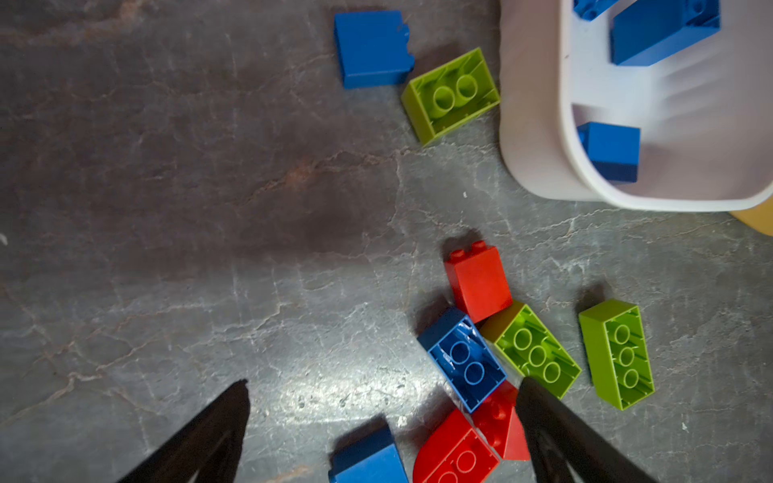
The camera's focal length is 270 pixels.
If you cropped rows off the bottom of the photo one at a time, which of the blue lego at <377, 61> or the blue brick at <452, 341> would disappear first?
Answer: the blue brick
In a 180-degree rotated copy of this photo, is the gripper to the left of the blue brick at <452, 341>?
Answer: no
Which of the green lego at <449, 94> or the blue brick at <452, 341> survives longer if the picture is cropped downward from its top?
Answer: the blue brick
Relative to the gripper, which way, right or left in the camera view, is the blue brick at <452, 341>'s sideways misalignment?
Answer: right
